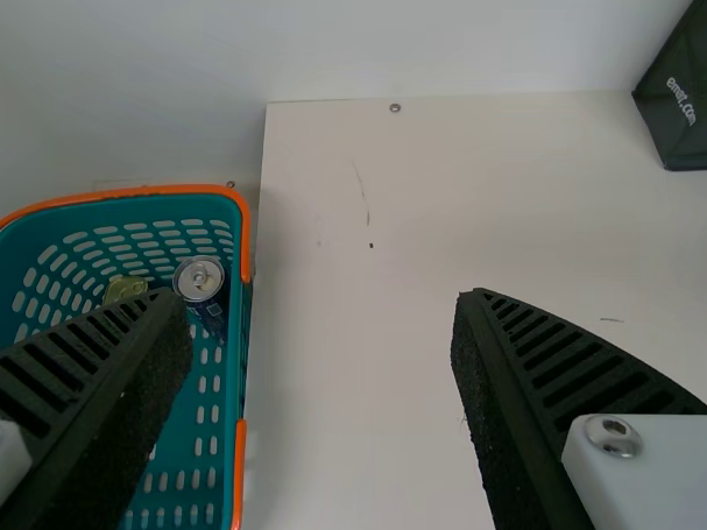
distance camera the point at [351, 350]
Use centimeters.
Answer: Approximately 45 cm
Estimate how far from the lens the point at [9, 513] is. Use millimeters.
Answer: Approximately 61 mm
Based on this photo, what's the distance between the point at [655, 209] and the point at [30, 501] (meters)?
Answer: Approximately 0.61 m
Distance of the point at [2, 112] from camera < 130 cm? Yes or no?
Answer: Yes
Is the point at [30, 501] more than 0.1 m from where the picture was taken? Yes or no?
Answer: No
